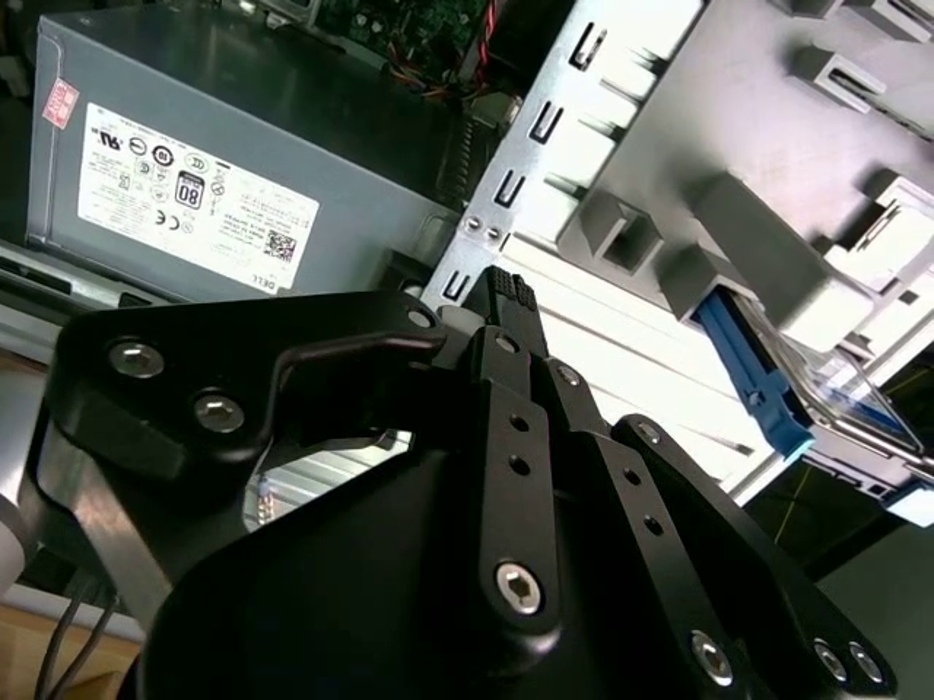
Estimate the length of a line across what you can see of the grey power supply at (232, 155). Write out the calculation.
Physical size ≈ 14.2 cm
Edges: (34, 144), (449, 168)
Size in pixels = √((449 − 34)² + (168 − 144)²) = 416 px
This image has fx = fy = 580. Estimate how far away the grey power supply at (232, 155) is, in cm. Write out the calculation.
Depth = focal length × physical size / size in pixels = 580 × 14.2 / 416 = 19.8 cm
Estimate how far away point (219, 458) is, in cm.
6.7
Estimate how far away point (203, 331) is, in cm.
8.4
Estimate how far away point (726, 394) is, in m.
0.44
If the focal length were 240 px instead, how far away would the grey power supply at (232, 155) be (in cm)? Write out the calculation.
Depth = focal length × physical size / size in pixels = 240 × 14.2 / 416 = 8.2 cm
